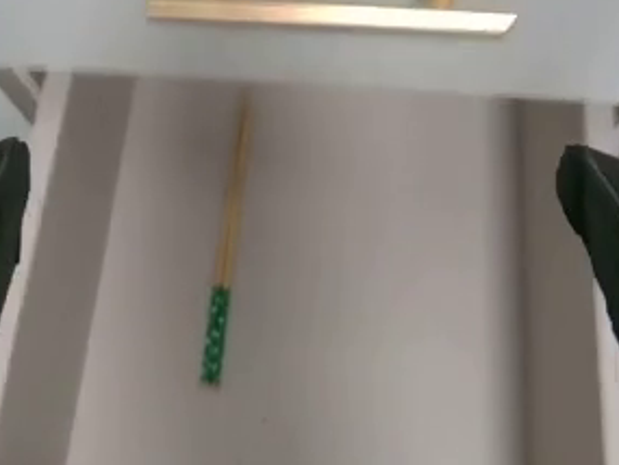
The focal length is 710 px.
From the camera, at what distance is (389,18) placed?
286mm

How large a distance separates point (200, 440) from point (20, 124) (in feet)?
0.888

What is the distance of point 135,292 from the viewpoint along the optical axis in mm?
548

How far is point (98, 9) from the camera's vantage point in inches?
12.47

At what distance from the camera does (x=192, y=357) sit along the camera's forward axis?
1.823 ft

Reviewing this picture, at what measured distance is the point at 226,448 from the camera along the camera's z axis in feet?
1.800

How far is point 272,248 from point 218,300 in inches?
2.45

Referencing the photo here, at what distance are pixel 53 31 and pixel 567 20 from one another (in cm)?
24.1

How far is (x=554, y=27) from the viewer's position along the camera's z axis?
12.72 inches

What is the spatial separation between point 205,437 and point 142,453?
49mm

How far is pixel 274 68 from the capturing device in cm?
36.2

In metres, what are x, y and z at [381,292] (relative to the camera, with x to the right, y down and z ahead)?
(0.057, 0.048, 0.591)

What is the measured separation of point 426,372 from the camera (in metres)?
0.578

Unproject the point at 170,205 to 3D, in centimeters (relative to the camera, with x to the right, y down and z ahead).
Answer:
(-11.5, -2.2, 57.5)

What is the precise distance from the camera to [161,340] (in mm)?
550

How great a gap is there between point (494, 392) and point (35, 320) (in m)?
0.350

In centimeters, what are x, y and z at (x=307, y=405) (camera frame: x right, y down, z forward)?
(-0.3, 13.4, 56.6)

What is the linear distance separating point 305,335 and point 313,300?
2.9 centimetres
